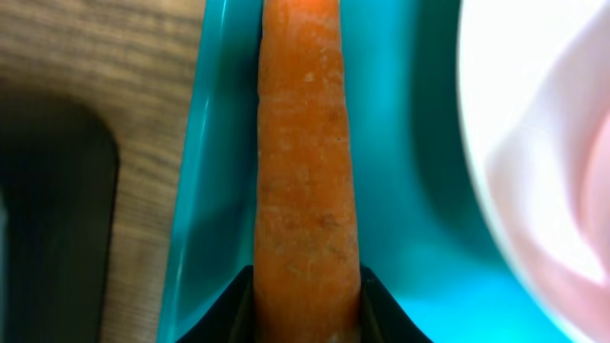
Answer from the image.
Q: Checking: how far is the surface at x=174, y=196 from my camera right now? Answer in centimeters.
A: 10 cm
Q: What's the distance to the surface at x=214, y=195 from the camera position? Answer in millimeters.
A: 84 mm
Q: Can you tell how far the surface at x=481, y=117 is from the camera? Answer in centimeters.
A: 7 cm
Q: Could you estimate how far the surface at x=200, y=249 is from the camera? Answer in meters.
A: 0.09 m
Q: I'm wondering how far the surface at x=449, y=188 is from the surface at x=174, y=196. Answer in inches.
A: 3 in
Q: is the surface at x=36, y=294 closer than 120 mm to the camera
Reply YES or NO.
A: YES
